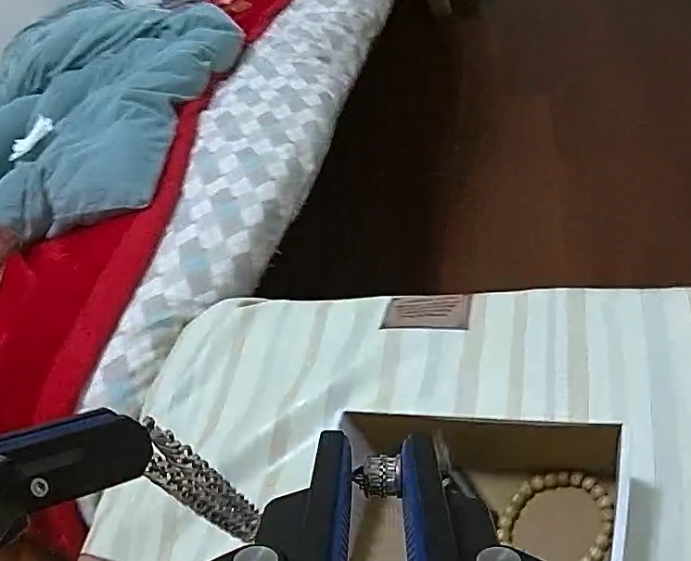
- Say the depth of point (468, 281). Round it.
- ~108 centimeters
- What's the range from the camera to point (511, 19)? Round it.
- ~183 centimeters
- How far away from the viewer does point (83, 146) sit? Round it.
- ~75 centimeters
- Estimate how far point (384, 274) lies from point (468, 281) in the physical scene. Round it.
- ~18 centimeters
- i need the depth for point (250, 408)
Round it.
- ~47 centimeters
